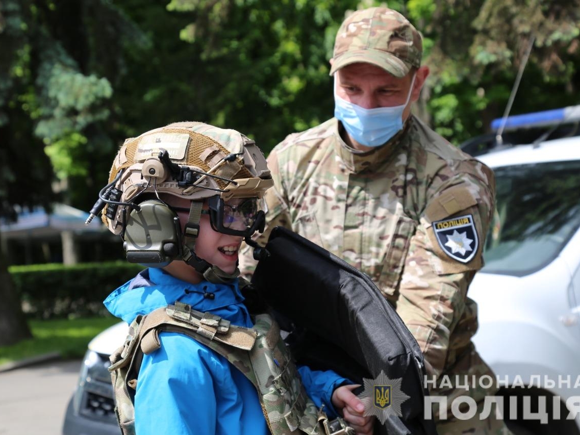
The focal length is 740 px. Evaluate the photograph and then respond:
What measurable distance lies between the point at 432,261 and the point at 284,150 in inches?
29.7

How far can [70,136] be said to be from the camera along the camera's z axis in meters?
16.1

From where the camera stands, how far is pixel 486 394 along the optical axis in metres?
2.73

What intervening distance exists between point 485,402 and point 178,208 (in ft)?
4.80

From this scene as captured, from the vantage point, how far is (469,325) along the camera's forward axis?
2702 millimetres

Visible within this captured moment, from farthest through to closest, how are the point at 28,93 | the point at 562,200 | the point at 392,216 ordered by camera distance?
the point at 28,93, the point at 562,200, the point at 392,216

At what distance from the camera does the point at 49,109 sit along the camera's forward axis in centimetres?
984

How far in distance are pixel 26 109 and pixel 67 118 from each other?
2967mm

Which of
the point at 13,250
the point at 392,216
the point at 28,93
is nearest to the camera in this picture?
the point at 392,216

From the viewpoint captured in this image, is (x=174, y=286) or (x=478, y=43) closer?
(x=174, y=286)

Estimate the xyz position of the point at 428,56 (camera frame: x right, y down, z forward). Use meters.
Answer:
(1.69, -1.97, 9.08)

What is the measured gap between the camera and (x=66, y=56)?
1024 cm

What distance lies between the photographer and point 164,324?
1834 millimetres

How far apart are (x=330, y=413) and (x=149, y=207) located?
2.54ft

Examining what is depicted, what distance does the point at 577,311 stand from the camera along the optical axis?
3394 millimetres

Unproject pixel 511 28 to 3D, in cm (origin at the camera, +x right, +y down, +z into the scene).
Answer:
(245, -208, 819)

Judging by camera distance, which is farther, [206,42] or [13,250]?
[13,250]

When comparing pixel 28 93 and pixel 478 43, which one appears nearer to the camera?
pixel 478 43

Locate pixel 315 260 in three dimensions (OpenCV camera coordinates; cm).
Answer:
(8, 13, 219)

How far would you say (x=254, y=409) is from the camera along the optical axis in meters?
1.90

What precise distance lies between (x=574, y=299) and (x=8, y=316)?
10.2m

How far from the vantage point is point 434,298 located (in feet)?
8.00

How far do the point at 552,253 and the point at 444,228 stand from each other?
1.35 m
